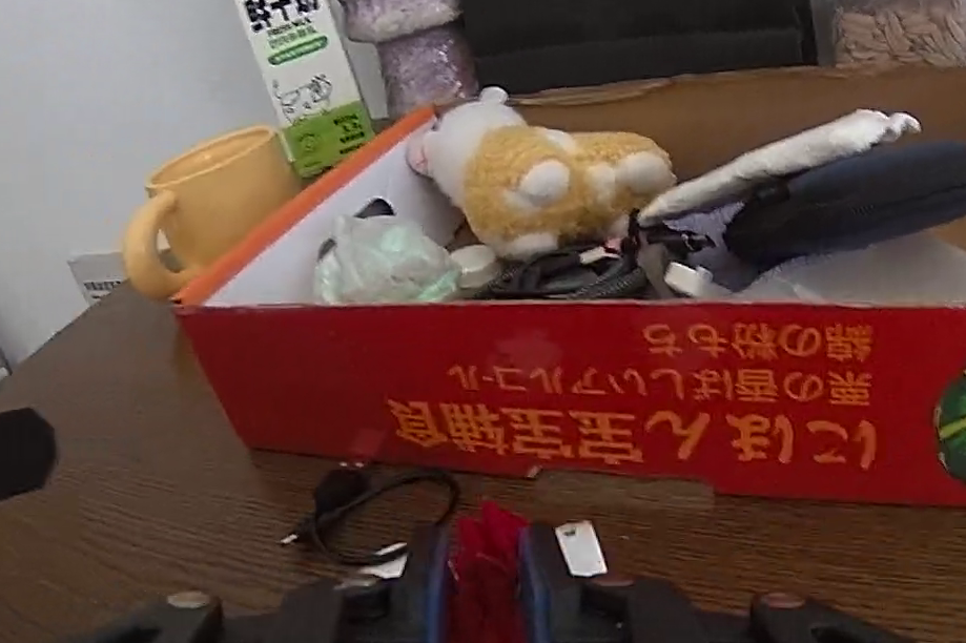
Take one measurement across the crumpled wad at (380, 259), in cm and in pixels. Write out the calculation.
Actual size ≈ 5.4 cm
Opposite edges: (320, 259), (451, 259)
Size in pixels = 451 - 320 = 131 px
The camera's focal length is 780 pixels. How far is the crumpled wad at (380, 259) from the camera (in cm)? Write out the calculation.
Depth = focal length · actual size / size in pixels = 780 · 5.4 / 131 = 32.2 cm
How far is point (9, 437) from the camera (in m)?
0.145
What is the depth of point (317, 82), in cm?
60.4
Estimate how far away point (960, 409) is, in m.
0.173
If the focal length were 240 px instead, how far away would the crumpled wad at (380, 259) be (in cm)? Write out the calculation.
Depth = focal length · actual size / size in pixels = 240 · 5.4 / 131 = 9.9 cm
